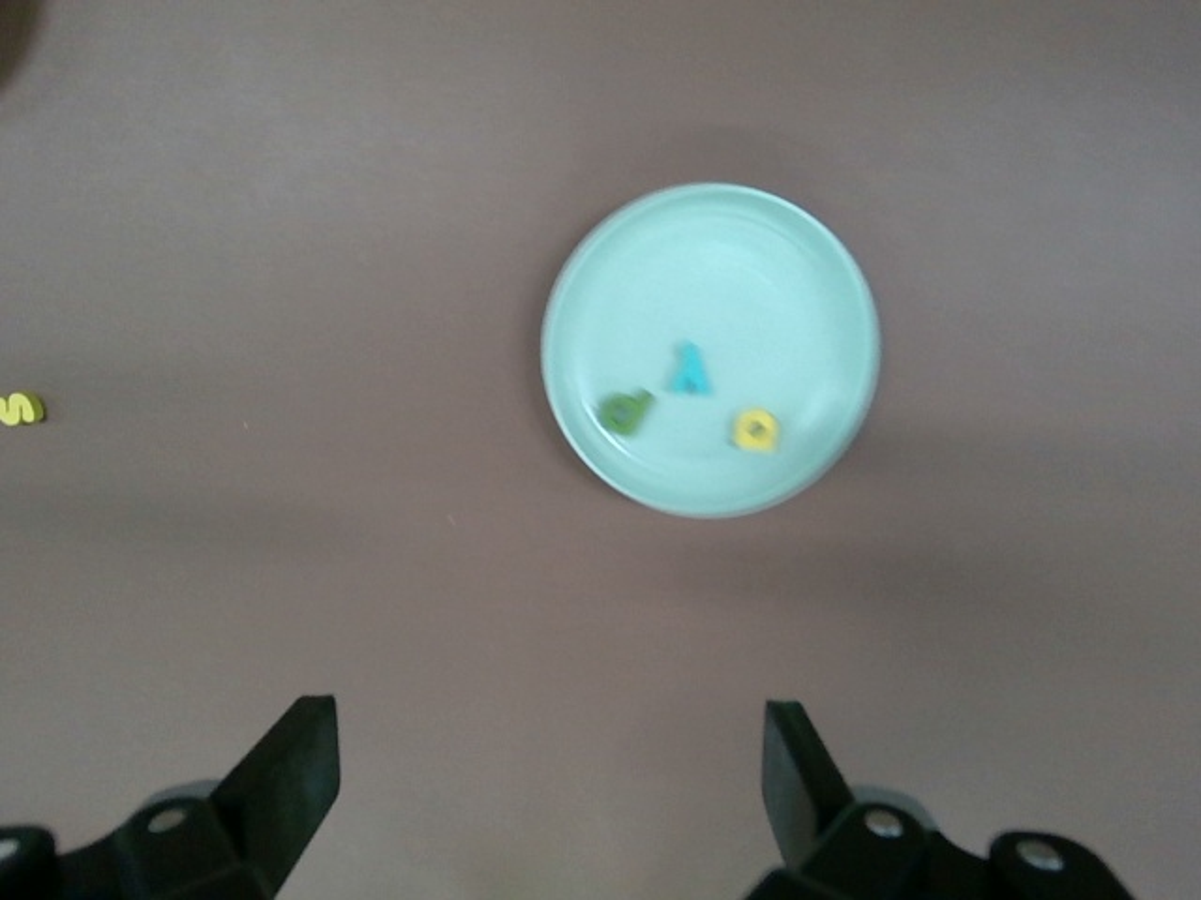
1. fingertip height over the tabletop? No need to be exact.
I'd estimate 0.31 m.
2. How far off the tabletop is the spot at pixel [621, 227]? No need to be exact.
Its height is 0.02 m.
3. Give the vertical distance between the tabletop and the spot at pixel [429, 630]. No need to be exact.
It's 0.00 m up.
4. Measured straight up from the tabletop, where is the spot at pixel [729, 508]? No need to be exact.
It's 0.02 m up.
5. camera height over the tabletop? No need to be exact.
It's 0.46 m up.
